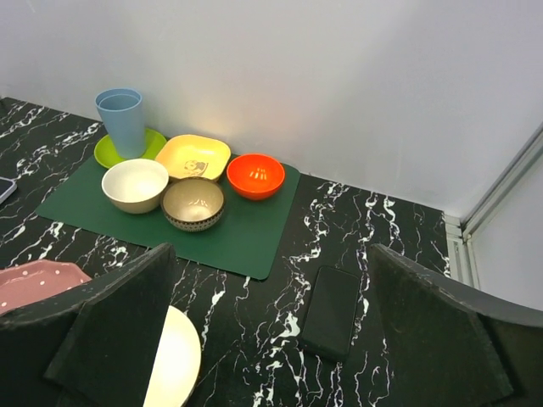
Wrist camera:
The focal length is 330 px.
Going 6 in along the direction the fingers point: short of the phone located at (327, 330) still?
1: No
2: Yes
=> 1
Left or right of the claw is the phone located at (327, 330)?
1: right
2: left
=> 1
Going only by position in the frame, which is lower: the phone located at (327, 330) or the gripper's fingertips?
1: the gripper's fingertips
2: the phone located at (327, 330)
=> 2
